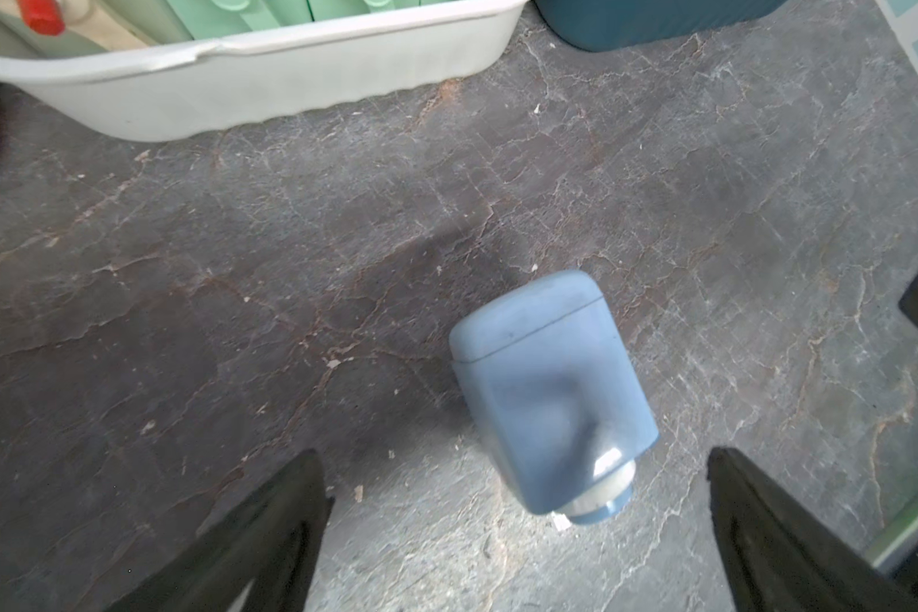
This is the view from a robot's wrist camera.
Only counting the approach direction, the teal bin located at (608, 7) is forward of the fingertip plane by 0.184 metres.
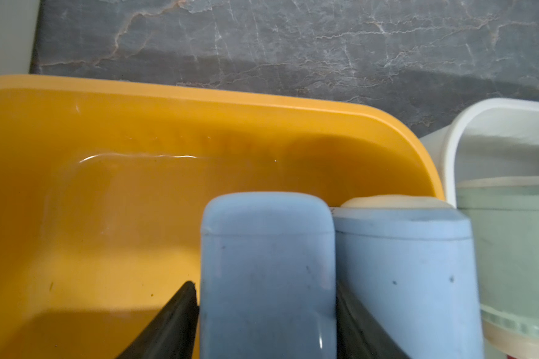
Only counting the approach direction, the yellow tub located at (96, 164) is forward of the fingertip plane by 0.067 metres.
